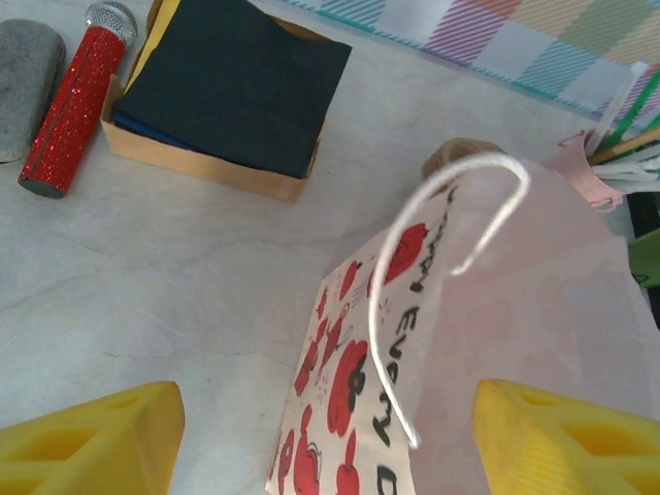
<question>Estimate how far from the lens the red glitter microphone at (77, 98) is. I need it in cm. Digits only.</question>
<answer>39.4</answer>
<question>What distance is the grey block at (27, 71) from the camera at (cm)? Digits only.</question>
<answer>39.3</answer>
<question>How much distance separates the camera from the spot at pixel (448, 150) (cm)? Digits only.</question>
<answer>45.7</answer>
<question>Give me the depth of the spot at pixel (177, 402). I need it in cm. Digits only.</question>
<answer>9.1</answer>
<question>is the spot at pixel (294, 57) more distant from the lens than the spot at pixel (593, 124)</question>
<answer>No</answer>
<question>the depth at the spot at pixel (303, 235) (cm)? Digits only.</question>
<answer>46.3</answer>
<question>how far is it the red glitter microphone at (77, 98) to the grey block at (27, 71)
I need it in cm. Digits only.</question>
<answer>5.5</answer>
